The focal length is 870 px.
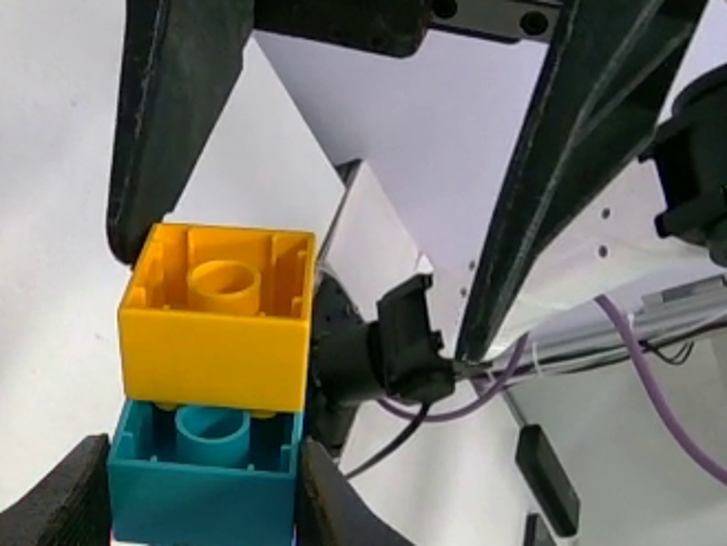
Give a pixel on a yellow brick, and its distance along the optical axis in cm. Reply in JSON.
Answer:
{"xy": [215, 315], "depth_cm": 13.6}

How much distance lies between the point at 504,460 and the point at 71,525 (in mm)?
1010

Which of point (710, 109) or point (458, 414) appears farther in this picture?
point (458, 414)

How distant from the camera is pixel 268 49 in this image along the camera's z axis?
872 mm

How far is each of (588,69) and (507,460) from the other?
981 mm

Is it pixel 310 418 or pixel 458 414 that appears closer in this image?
pixel 310 418

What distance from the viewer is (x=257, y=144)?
0.77m

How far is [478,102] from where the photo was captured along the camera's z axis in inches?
34.92

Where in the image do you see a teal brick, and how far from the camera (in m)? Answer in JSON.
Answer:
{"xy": [202, 476], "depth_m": 0.131}

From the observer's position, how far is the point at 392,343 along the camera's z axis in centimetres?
65.3

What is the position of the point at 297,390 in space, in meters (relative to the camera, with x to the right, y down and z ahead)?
(-0.011, 0.019, 0.141)

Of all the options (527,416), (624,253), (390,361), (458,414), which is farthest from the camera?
(527,416)

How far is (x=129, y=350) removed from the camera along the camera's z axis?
0.447ft

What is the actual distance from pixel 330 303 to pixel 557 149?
62.6cm

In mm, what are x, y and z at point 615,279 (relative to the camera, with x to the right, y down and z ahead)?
(145, 5, 531)

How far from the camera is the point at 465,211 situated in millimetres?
966

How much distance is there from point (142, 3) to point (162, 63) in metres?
0.01

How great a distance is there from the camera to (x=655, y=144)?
48.9 cm

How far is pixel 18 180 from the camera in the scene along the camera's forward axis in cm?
50.6
